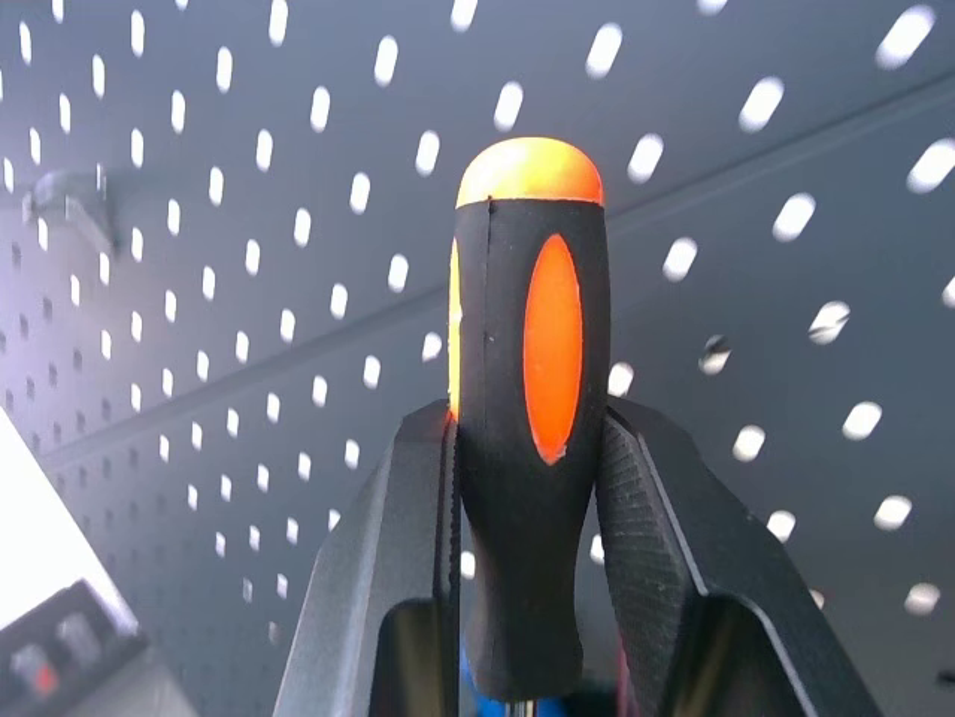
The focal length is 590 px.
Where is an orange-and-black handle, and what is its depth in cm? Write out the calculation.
Location: (528, 317)
Endpoints: (455, 418), (601, 421)
Apparent size = √((601 - 455)² + (421 - 418)²) = 146 px
Physical size ≈ 2.1 cm
Distance from the camera = focal length · physical size / apparent size = 590 · 2.1 / 146 = 8.5 cm
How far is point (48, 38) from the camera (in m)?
0.185
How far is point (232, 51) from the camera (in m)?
0.163
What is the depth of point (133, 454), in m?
0.236
